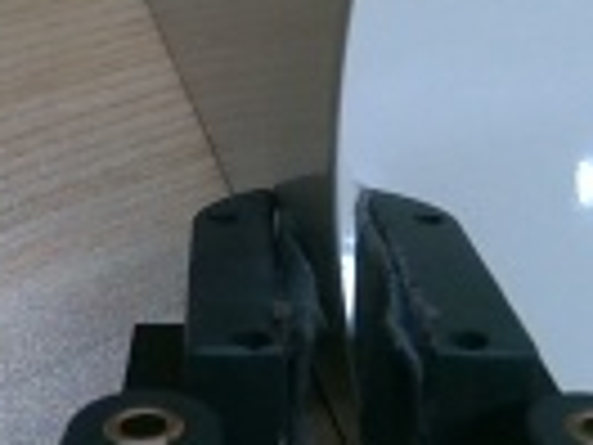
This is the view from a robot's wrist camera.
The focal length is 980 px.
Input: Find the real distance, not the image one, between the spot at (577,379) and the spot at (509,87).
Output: 4.1 cm.
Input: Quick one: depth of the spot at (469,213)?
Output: 12.1 cm.
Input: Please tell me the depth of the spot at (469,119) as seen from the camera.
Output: 12.7 cm.
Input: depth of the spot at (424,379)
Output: 7.3 cm.
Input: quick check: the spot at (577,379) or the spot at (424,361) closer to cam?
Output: The spot at (424,361).
